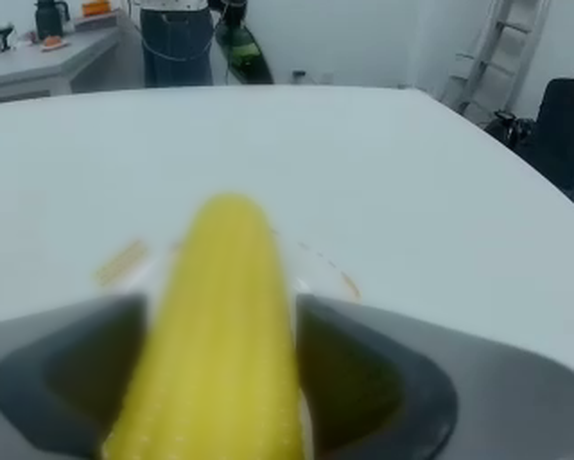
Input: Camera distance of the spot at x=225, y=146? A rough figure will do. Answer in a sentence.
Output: The spot at x=225, y=146 has a depth from the camera of 10 in.
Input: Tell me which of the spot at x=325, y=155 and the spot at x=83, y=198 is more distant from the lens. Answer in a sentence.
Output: For the spot at x=325, y=155 versus the spot at x=83, y=198, the deeper object is the spot at x=325, y=155.
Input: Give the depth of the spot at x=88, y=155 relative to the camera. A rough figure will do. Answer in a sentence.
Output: From the viewpoint of this photo, the spot at x=88, y=155 is 9 in away.
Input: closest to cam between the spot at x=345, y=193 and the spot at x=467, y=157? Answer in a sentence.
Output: When the spot at x=345, y=193 and the spot at x=467, y=157 are compared by distance to the camera, the closer is the spot at x=345, y=193.
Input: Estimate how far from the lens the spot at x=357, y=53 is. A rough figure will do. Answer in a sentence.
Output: The camera sees the spot at x=357, y=53 at a depth of 65 in.
